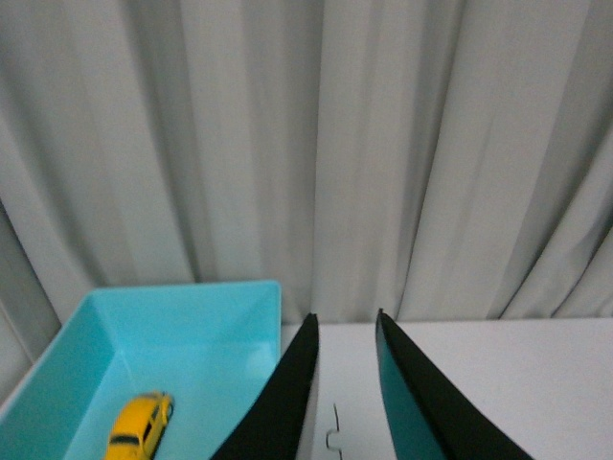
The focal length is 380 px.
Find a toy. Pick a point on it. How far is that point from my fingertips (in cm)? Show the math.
Where the fingertips would meet: at (339, 316), depth ≈ 10.2 cm
Toy: at (136, 428), depth ≈ 38.0 cm
Forward = object depth - fingertip depth = 38.0 - 10.2 = 27.8 cm
Right of the fingertips ≈ -17.9 cm
Down from the fingertips ≈ 17.3 cm
Straight-line distance = sqrt(forward^2 + right^2 + down^2) = sqrt(27.8^2 + (-17.9)^2 + 17.3^2) = 37.3 cm
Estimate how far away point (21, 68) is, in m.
0.364
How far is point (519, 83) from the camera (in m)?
0.365
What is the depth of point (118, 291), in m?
0.468
